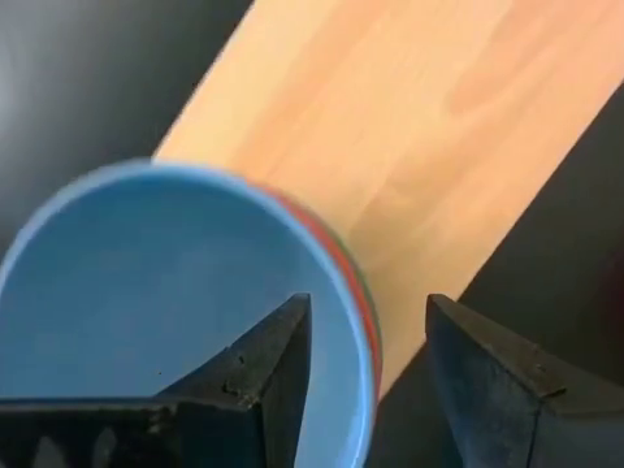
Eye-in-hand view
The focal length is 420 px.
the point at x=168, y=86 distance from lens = 309 millimetres
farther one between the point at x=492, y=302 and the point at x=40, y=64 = The point at x=40, y=64
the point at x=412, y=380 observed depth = 282 millimetres
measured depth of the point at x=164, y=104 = 310 millimetres
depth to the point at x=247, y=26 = 251 millimetres
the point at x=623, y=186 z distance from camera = 256 millimetres
